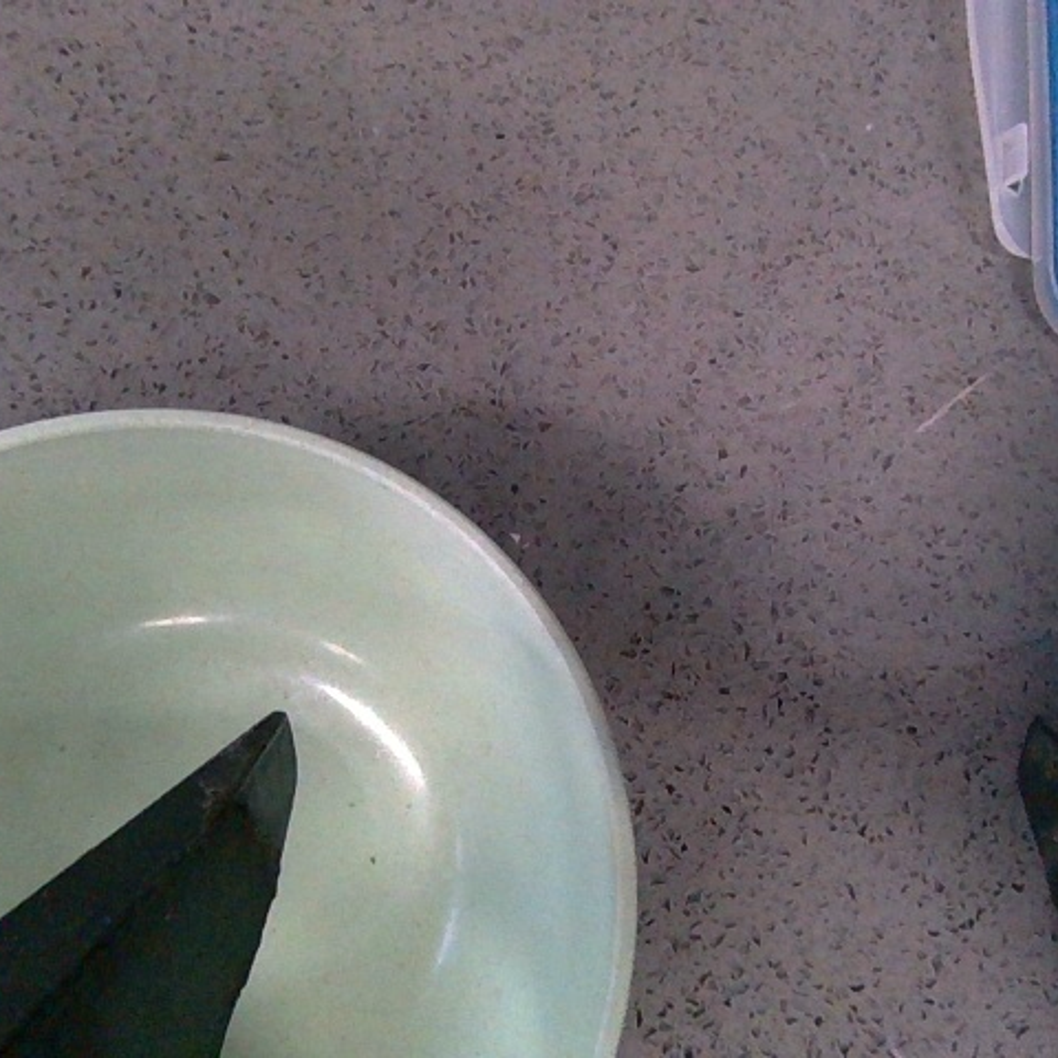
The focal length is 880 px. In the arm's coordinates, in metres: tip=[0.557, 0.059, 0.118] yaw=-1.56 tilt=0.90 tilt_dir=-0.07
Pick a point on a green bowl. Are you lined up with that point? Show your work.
Green bowl: pixel (98, 594)
Spot straight below the gripper: (610, 756)
Error right in the picture ≈ -0.083 m
Error up in the picture ≈ 0.028 m
Picture right, in the arm's axes = (cos(yaw), sin(yaw)) = (cos(-1.56), sin(-1.56)) = (0.011, -1.000)
Picture up, in the arm's axes = (-sin(yaw), cos(yaw)) = (1.000, 0.011)
Move = error right × picture right + error up × picture up = -0.083 × (0.011, -1.000) + 0.028 × (1.000, 0.011) = (0.027, 0.083) m
Target = tip + move = (0.557, 0.059) + (0.027, 0.083) = (0.584, 0.142) m
Length of the move = √(0.027² + 0.083²) = 0.087 m
Lined up (within 0.02 m)? 0.087 ≥ 0.02, so no
